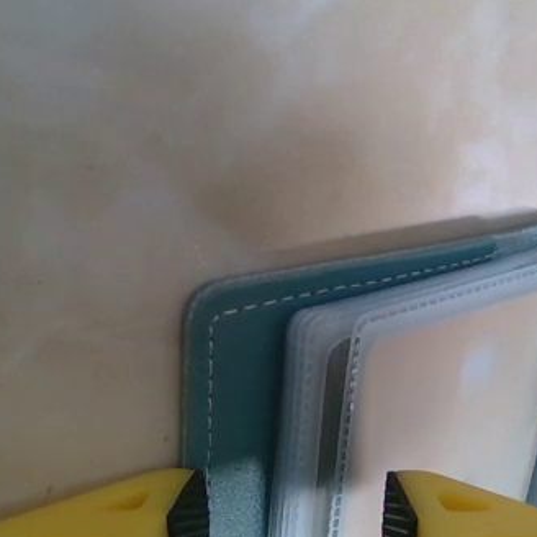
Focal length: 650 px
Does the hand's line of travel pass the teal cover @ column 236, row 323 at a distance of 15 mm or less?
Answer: nope
